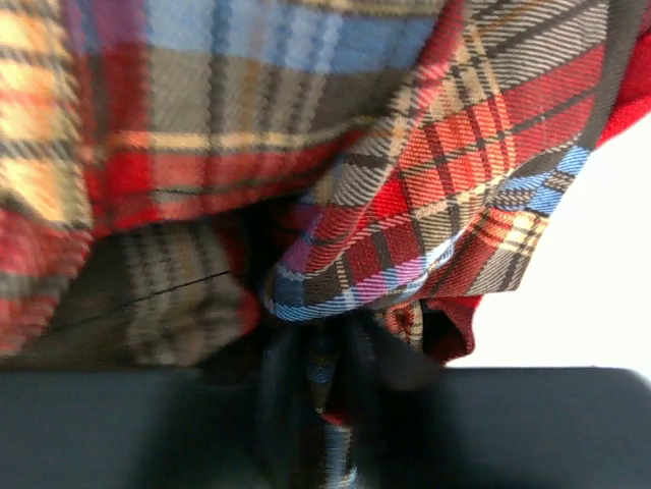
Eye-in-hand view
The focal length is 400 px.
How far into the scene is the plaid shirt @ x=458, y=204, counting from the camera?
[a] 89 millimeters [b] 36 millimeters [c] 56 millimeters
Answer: a
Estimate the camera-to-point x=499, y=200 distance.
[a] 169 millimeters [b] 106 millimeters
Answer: b
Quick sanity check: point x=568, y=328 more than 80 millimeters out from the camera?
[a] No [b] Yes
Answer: b
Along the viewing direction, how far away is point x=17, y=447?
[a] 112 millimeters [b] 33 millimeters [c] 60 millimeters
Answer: b
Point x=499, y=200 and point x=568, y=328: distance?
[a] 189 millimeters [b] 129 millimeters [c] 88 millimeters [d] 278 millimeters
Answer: b
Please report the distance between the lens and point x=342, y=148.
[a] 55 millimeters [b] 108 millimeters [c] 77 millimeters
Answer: c
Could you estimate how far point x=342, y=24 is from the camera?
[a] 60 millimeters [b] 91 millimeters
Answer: a
